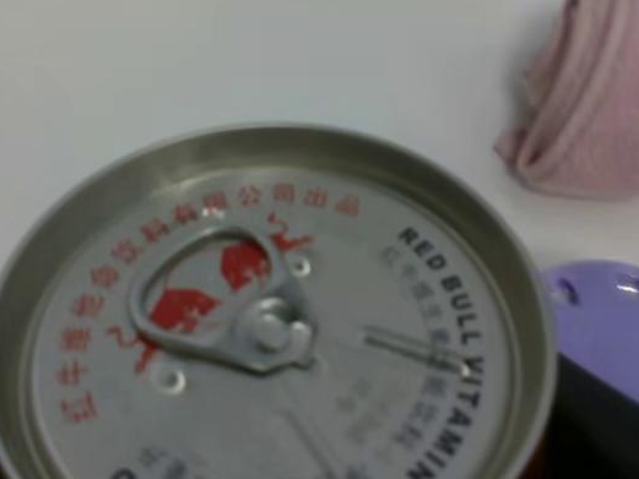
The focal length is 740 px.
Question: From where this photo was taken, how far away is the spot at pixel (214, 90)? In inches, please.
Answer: 12.5 inches

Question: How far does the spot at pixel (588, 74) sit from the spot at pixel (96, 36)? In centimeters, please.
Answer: 20.6 centimeters

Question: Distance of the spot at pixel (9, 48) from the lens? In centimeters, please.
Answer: 31.9 centimeters

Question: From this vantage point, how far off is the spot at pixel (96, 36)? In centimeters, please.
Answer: 32.7 centimeters

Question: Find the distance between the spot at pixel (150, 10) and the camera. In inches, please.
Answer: 13.3 inches

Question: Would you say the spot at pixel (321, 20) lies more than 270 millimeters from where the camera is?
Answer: yes

